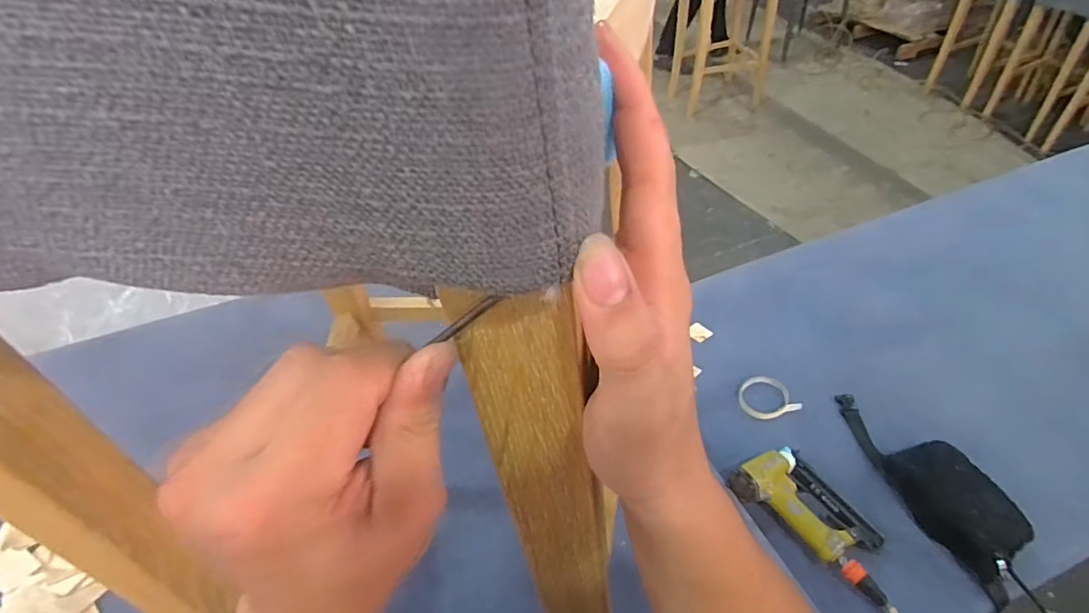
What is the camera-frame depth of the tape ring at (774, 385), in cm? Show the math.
Edges: (738, 403), (802, 403)
Actual span across the view ≈ 10.8 cm
Apparent span = 802 - 738 = 64 px
Focal length ≈ 560 px
Distance from the camera = focal length * actual span / apparent span = 560 * 10.8 / 64 = 94.5 cm
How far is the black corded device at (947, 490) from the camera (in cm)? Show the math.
Edges: (838, 395), (1013, 558)
Actual span across the view ≈ 34.8 cm
Apparent span = sqrt((1013 - 838)^2 + (558 - 395)^2) = 239 px
Distance from the camera = focal length * actual span / apparent span = 560 * 34.8 / 239 = 81.5 cm
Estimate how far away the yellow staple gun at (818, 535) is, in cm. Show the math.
Edges: (727, 477), (888, 602)
Actual span across the view ≈ 28.5 cm
Apparent span = sqrt((888 - 727)^2 + (602 - 477)^2) = 204 px
Distance from the camera = focal length * actual span / apparent span = 560 * 28.5 / 204 = 78.2 cm
